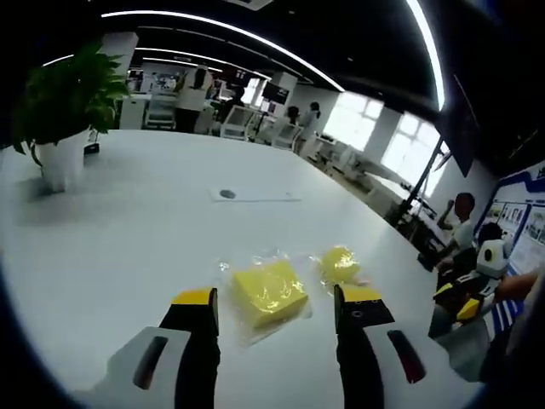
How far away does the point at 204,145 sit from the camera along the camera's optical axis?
722 mm

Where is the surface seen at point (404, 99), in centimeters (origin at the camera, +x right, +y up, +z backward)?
(304.5, 250.0, -293.1)

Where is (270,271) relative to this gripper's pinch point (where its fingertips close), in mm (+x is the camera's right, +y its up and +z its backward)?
(-6, -44, -120)

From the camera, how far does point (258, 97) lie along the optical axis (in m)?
5.527

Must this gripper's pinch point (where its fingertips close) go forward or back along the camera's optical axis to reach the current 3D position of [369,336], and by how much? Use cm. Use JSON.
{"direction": "back", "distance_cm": 8.1}

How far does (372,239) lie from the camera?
540 mm

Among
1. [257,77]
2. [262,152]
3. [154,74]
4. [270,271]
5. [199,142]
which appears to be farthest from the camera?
[257,77]

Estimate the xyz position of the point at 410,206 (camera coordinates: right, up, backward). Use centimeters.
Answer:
(80.0, -1.3, -85.4)

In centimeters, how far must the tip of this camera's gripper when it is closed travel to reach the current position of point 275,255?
21.5

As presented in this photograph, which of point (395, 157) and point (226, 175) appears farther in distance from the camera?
point (395, 157)

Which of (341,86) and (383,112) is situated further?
(341,86)

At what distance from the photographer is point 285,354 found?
0.172 metres

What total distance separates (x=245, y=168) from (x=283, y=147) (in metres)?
2.643

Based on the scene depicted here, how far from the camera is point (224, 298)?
0.220 meters

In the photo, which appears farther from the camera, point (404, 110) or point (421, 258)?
point (404, 110)

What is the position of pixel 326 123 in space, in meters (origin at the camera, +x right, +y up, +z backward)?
(1.677, 2.671, -5.422)

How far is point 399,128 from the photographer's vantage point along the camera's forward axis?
3709mm

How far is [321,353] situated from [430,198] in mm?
4605

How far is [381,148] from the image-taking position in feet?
13.739

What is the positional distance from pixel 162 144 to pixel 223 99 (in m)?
2.836

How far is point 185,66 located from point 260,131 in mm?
4131

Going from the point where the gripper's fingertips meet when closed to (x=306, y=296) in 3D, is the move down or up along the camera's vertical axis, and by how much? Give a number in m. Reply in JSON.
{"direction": "down", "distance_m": 0.078}

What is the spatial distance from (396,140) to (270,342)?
5237 millimetres

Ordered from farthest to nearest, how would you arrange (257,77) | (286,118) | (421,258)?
(257,77) > (286,118) > (421,258)

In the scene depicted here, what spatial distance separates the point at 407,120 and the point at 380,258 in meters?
5.044

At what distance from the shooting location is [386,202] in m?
2.842

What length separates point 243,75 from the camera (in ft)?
8.805
